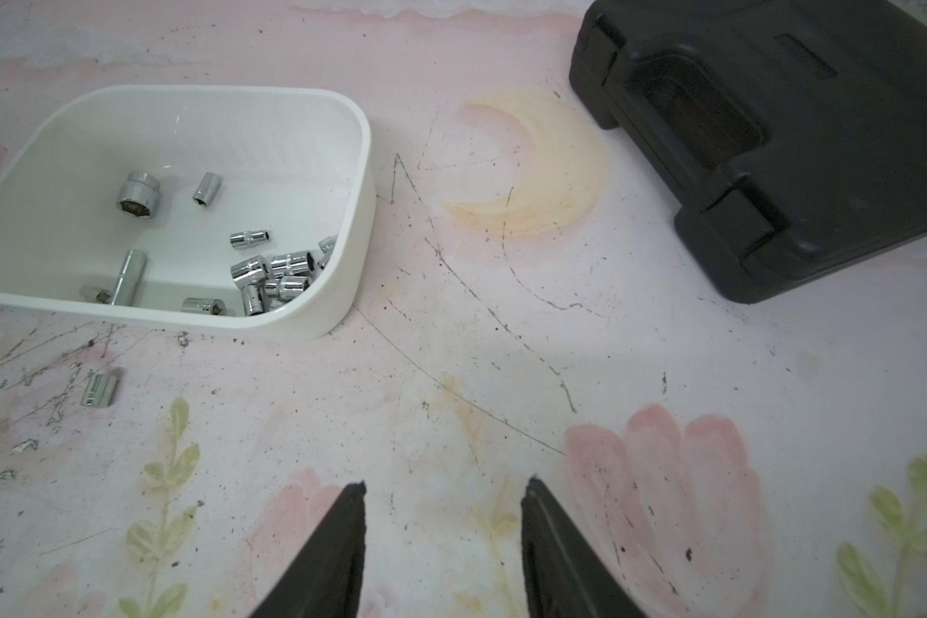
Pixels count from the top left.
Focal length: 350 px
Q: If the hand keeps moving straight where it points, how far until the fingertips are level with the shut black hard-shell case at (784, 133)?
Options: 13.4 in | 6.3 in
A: 6.3 in
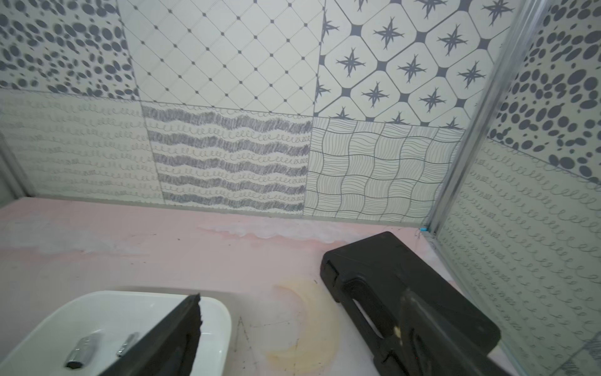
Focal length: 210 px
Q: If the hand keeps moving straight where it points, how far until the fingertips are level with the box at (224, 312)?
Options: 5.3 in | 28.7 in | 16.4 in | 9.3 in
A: 5.3 in
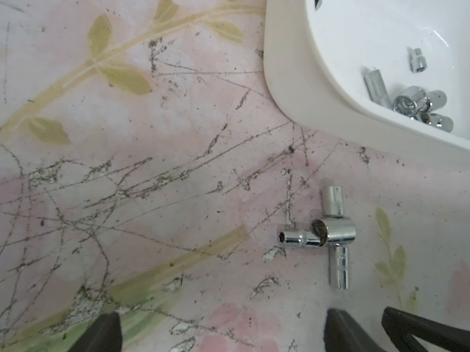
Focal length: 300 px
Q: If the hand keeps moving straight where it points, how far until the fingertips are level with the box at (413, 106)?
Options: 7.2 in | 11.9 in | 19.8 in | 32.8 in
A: 7.2 in
